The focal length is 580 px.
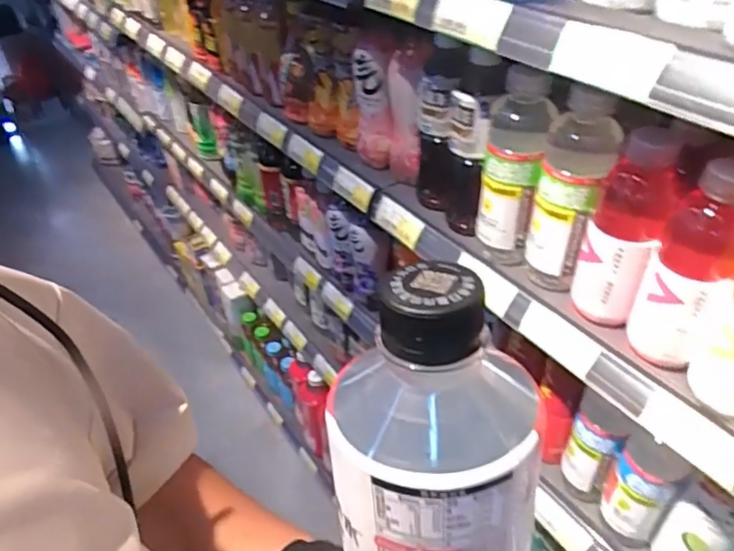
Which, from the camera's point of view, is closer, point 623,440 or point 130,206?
point 623,440

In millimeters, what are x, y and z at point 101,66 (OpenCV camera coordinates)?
(-866, -682, 1896)

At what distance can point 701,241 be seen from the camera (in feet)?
1.527

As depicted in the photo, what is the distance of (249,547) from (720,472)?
1.238ft

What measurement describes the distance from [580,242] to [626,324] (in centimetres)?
8.9

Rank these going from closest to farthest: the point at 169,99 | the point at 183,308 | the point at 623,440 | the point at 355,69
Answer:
the point at 623,440 < the point at 355,69 < the point at 169,99 < the point at 183,308

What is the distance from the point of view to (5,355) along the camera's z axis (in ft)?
0.802

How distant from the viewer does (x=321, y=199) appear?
1.014m

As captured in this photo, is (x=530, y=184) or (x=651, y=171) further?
(x=530, y=184)

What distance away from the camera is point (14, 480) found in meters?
0.210

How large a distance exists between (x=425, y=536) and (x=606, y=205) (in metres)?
0.440

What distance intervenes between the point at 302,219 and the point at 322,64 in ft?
1.136

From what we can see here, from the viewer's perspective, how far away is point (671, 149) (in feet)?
1.513

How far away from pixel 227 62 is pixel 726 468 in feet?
3.243

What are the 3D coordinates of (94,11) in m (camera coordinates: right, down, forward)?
(-0.754, -0.730, 1.607)

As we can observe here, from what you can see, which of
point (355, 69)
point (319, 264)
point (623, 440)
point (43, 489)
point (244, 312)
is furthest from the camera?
point (244, 312)

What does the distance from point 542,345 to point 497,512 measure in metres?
0.462

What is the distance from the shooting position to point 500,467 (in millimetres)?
156

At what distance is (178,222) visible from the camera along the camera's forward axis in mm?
1924

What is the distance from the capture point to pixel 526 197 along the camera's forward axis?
1.943ft

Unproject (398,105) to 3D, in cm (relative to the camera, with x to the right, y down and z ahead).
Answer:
(3.9, -21.4, 73.2)

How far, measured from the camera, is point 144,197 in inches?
95.19

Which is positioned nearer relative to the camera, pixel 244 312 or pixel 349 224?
pixel 349 224
